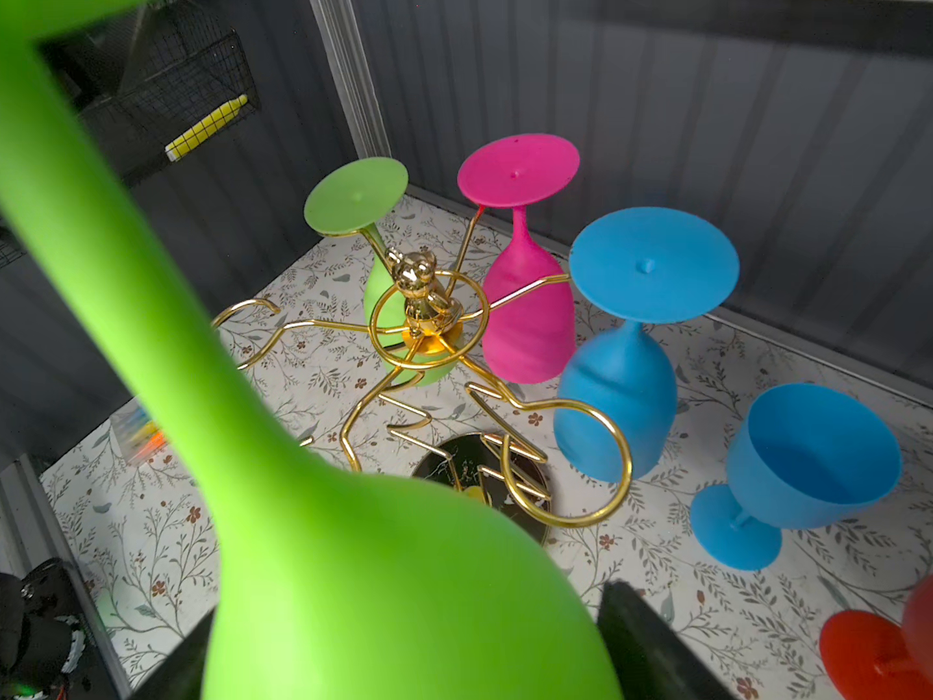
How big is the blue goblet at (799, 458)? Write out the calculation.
Actual span ≈ 18.0 cm
Endpoints: (691, 521), (876, 415)
Span in pixels = √((876 − 691)² + (521 − 415)²) = 213 px
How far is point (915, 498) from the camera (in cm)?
40.0
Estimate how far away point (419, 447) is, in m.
0.524
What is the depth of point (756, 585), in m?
0.386
